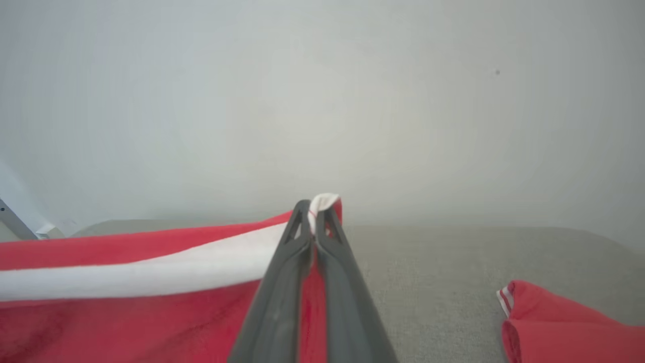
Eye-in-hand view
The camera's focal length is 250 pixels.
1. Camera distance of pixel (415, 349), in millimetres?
215 mm
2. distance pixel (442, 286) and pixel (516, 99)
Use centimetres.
27.1 cm
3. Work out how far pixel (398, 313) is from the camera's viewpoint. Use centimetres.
24.0 cm
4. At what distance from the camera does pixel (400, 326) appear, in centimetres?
23.0 cm
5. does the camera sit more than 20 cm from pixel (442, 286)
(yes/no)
Yes
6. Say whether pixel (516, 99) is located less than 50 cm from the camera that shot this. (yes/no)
Yes
